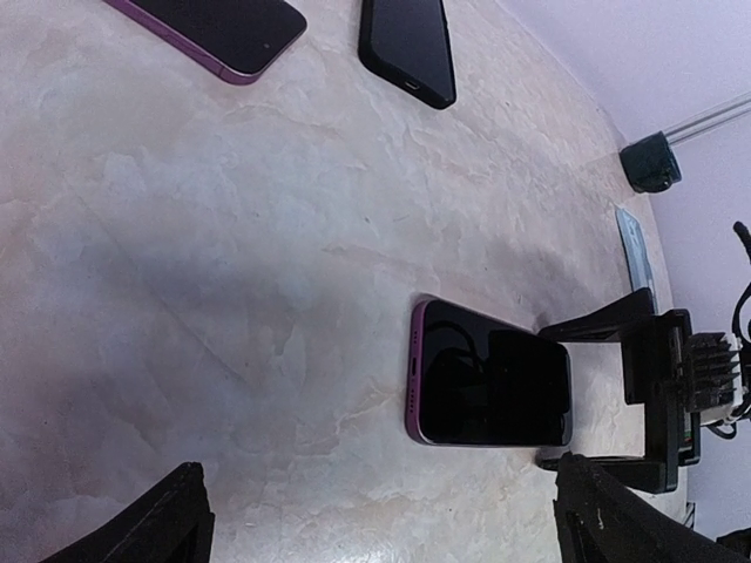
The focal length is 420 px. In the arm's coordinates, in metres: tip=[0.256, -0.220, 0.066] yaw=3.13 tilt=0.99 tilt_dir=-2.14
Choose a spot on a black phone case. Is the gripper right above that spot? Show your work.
Black phone case: at (384, 69)
Going straight down, the gripper lands at: (278, 465)
Offset right in the picture ~ 0.048 m
Offset up in the picture ~ 0.211 m
Picture right, in the arm's axes = (cos(yaw), sin(yaw)) = (cos(3.13), sin(3.13)) = (-1.000, 0.012)
Picture up, in the arm's axes = (-sin(yaw), cos(yaw)) = (-0.012, -1.000)
Move = offset right * picture right + offset up * picture up = 0.048 * (-1.000, 0.012) + 0.211 * (-0.012, -1.000) = (-0.051, -0.210) m
New position = tip + move = (0.256, -0.220) + (-0.051, -0.210) = (0.205, -0.430) m
Distance to move = sqrt((-0.051)**2 + (-0.210)**2) = 0.216 m
Lined up (within 0.02 m)? 0.216 >= 0.02, so no
